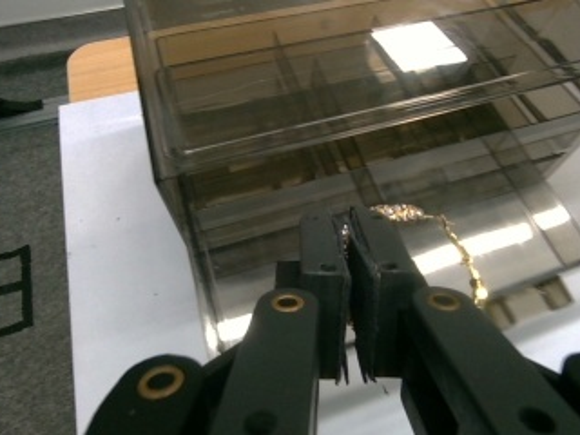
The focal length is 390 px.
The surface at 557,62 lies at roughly 7 inches from the camera.
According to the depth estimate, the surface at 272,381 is 2 inches from the camera.
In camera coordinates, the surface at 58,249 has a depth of 37 inches.
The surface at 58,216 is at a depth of 38 inches.
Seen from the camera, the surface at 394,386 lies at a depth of 8 inches.
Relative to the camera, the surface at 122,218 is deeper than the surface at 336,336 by 7 inches.
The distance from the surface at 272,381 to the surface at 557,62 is 8 inches.
